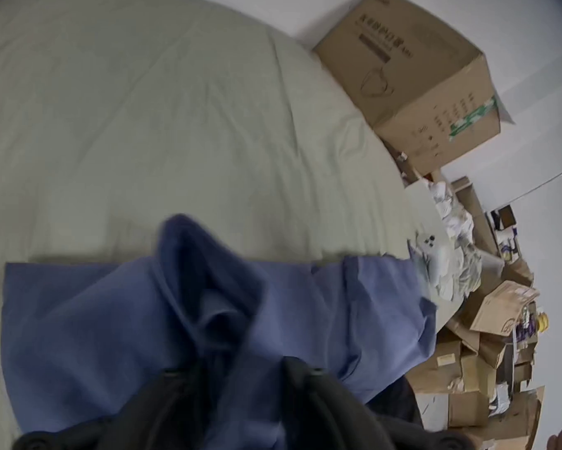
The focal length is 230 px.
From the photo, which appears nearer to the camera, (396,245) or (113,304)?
(113,304)

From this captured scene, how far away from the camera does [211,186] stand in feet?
0.66

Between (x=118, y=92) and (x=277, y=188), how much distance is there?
0.20 metres

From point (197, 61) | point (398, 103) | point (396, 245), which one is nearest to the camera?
point (197, 61)

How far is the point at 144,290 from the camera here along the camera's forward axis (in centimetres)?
11.4

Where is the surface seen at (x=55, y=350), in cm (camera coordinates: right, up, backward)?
(-12.1, -6.4, -7.3)

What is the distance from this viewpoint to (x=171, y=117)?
0.21m

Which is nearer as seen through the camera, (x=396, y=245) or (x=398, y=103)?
(x=396, y=245)

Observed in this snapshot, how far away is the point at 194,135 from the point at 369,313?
0.24 m

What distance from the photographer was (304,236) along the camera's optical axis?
0.25 m

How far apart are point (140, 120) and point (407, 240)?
509mm

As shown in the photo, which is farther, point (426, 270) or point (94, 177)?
point (426, 270)

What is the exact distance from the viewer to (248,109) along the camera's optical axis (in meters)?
0.30

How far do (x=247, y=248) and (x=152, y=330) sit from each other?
0.10 m

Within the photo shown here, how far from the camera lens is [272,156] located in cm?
27.5

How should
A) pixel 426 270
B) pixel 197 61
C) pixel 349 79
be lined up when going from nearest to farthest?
pixel 197 61, pixel 426 270, pixel 349 79

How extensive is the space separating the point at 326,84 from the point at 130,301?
750 mm

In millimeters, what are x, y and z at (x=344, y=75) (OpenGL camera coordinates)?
(264, 594, -808)

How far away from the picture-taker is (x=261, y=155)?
0.865 ft

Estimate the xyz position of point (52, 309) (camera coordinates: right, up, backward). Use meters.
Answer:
(-0.130, -0.043, -0.083)

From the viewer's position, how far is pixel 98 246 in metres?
0.12

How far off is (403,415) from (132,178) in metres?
0.41

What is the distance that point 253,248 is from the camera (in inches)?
7.81
